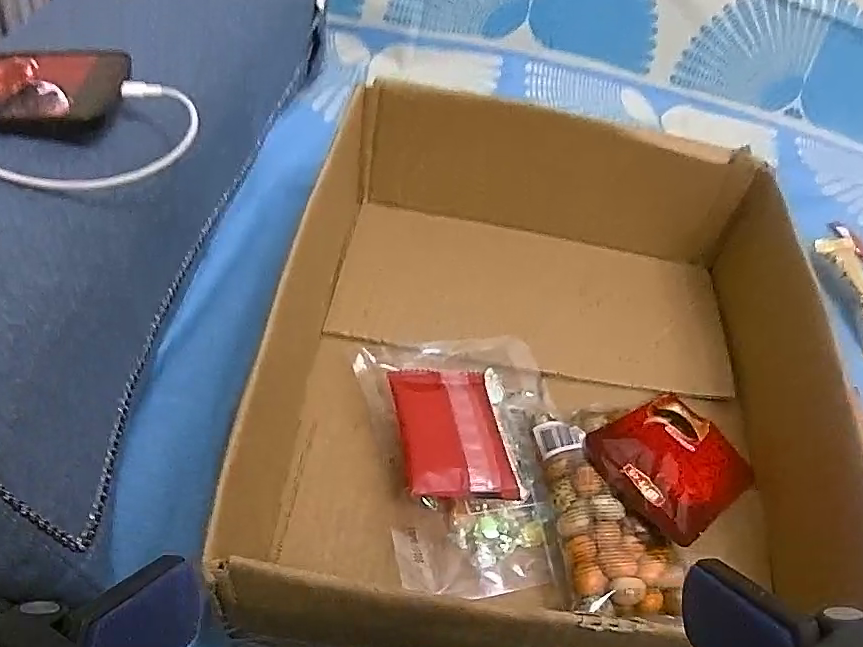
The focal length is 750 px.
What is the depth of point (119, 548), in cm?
36.6
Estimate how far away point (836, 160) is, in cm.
70.3
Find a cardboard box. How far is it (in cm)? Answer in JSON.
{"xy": [646, 259], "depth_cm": 53.4}
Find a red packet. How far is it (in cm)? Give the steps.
Position in the image: (452, 440)
Edges: (401, 444), (498, 426)
Span in pixels = sqrt((498 - 401)^2 + (444 - 426)^2) = 99 px
Real span: about 5.2 cm
Distance = focal length * real span / span in pixels = 750 * 5.2 / 99 = 39.4 cm
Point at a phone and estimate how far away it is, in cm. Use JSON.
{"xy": [46, 92], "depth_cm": 34.5}
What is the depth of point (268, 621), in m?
0.267
